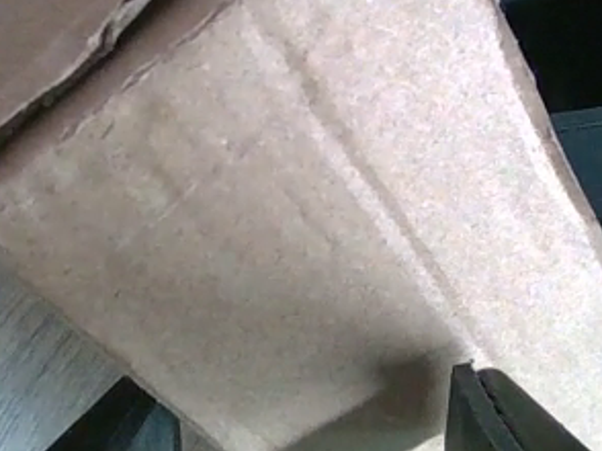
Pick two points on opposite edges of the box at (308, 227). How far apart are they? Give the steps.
True size ≈ 5.1 cm
Endpoints: (85, 329), (545, 120)
Apparent size = √((545 − 85)² + (329 − 120)²) = 505 px
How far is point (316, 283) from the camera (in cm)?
8.1
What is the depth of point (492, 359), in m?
0.10
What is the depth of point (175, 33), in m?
0.07
